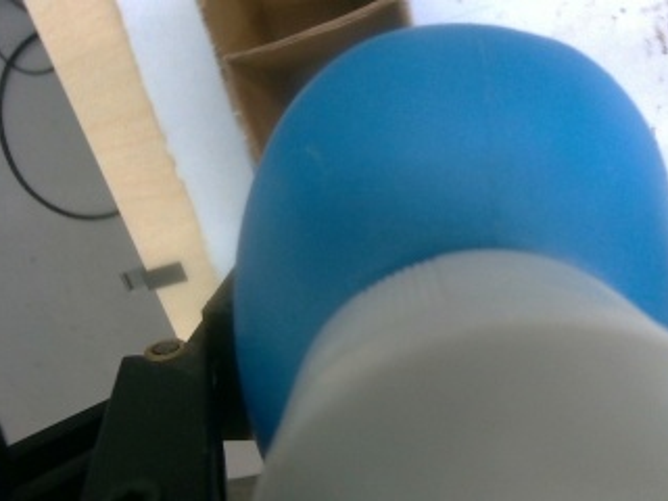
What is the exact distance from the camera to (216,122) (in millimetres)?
422

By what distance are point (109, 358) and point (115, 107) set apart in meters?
1.079

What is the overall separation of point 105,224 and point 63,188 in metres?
0.130

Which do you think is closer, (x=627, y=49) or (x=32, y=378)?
(x=627, y=49)

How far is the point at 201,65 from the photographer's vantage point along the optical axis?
40.8 cm

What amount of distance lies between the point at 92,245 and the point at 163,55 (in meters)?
0.958

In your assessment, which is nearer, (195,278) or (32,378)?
(195,278)

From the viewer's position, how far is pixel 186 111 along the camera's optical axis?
1.387 feet

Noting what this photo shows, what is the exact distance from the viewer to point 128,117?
44.0 centimetres

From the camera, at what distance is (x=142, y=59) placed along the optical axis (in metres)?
0.415

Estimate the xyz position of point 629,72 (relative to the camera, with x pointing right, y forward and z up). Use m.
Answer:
(0.245, 0.355, 0.148)

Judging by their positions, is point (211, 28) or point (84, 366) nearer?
point (211, 28)

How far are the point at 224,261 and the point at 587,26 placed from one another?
386 mm

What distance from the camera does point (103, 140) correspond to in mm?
452

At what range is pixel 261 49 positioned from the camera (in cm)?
24.0

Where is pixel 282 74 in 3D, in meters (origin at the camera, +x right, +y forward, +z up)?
(-0.034, 0.313, 0.121)

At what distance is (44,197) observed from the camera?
47.38 inches

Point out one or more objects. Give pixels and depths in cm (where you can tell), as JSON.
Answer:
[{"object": "box", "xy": [293, 51], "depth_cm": 25.3}, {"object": "bottle", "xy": [470, 176]}]
